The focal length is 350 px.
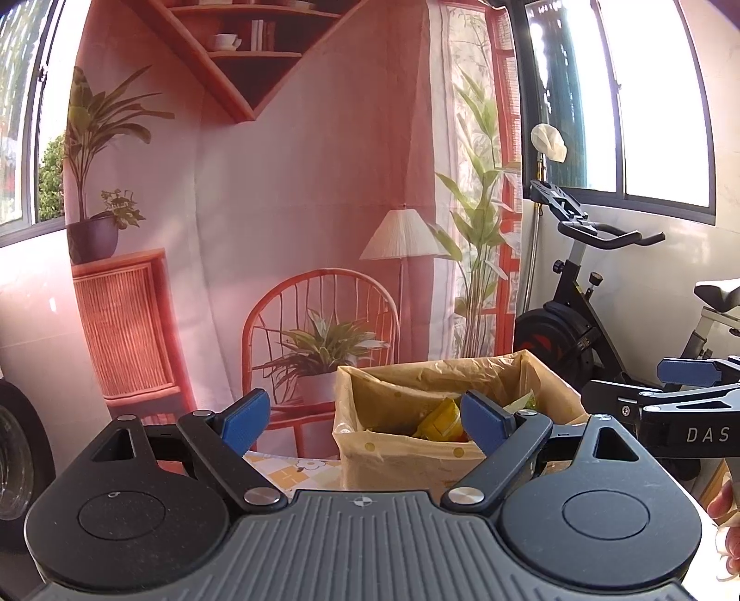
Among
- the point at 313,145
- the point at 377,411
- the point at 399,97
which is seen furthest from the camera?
the point at 399,97

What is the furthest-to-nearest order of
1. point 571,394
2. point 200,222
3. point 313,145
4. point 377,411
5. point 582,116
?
1. point 582,116
2. point 313,145
3. point 200,222
4. point 377,411
5. point 571,394

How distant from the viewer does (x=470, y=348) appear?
106.9 cm

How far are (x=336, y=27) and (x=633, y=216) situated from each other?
4.261 feet

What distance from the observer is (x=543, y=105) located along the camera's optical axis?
1.395 meters

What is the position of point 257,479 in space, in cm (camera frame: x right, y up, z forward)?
(-2.3, -3.6, 6.7)

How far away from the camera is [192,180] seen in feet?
1.862

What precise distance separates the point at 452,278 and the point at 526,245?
813 mm

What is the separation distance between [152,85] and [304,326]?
621mm

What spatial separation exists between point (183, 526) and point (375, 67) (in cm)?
87.4

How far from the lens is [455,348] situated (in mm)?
1033

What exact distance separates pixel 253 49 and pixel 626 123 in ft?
5.037

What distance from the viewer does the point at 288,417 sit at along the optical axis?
812 millimetres

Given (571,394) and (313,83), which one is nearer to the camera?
(571,394)

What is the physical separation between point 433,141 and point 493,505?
894 mm

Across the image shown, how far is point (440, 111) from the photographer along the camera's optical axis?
0.783 m

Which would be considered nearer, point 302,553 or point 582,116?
point 302,553

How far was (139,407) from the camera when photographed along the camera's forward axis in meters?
0.610

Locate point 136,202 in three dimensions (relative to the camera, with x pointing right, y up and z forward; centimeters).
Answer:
(-42.2, 20.8, 52.0)

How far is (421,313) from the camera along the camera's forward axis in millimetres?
927

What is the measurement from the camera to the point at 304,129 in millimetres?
641

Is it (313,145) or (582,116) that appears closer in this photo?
(313,145)

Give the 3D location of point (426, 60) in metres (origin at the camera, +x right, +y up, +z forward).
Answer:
(0.167, 0.660, 0.715)
